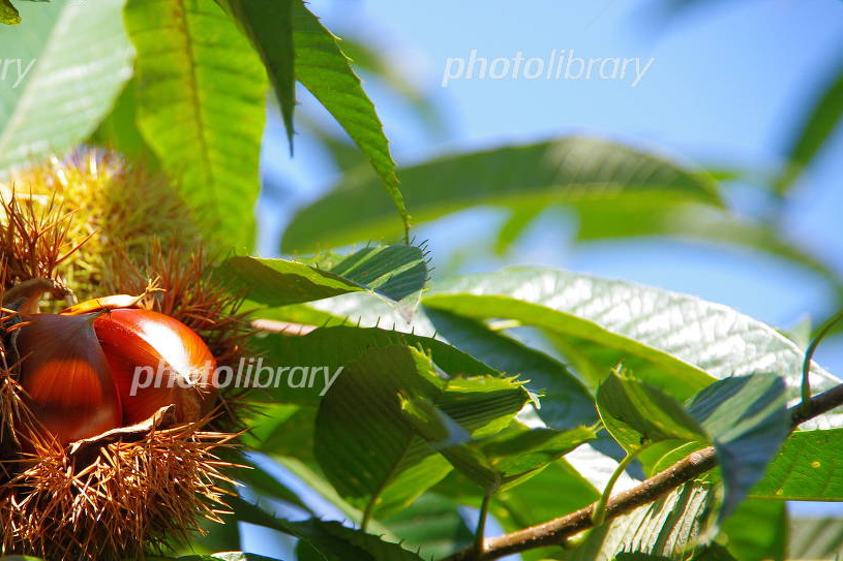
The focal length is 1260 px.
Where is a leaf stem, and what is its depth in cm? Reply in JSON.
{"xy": [611, 486], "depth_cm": 23.9}
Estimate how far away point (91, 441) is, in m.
0.236
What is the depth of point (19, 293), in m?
0.250
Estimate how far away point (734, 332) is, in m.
0.275
